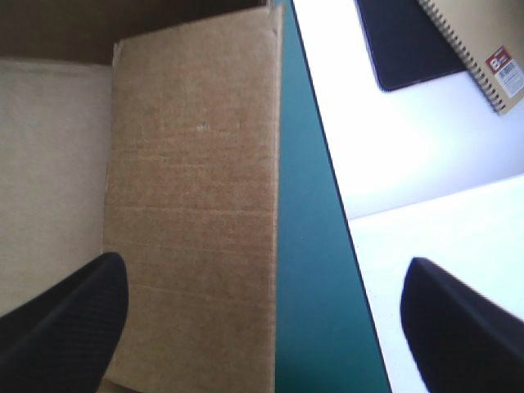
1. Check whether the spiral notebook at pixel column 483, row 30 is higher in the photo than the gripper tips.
Yes.
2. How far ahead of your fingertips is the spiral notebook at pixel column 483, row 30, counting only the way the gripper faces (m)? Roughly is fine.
0.36 m from the fingertips.
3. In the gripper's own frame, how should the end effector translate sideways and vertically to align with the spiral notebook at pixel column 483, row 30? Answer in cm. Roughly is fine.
Move 23 cm to the right and 7 cm up.
